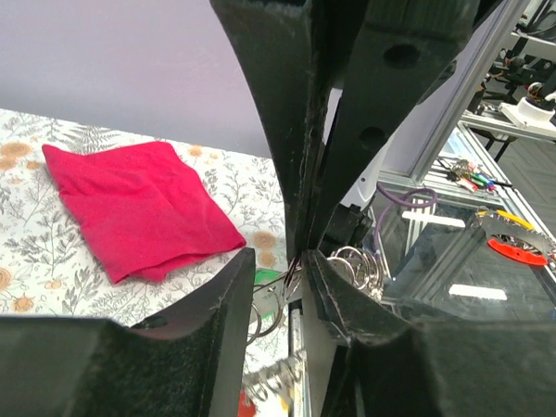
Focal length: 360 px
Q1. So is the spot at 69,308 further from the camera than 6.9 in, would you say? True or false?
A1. true

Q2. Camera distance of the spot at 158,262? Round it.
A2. approximately 47 cm

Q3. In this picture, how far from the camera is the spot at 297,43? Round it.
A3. approximately 8 cm

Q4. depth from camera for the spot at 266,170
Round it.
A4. approximately 73 cm

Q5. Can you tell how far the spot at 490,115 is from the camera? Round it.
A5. approximately 126 cm

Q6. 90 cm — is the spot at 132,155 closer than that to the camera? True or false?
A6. true

